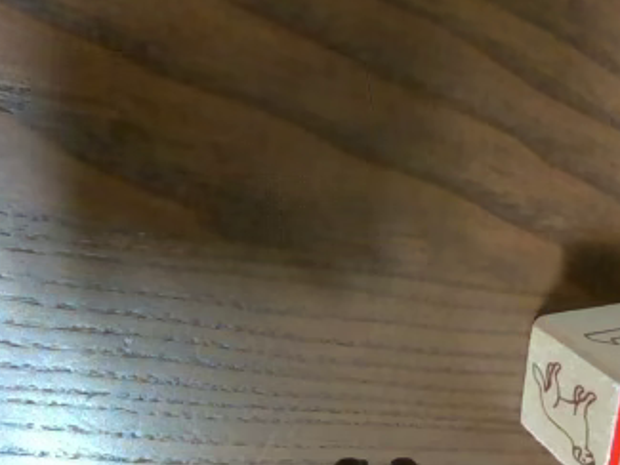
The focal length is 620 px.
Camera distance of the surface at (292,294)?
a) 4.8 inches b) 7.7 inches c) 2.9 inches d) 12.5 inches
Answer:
a
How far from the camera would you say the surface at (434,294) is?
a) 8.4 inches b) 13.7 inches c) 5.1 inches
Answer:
c
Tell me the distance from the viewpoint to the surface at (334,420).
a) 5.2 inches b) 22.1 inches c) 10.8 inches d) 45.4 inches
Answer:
a
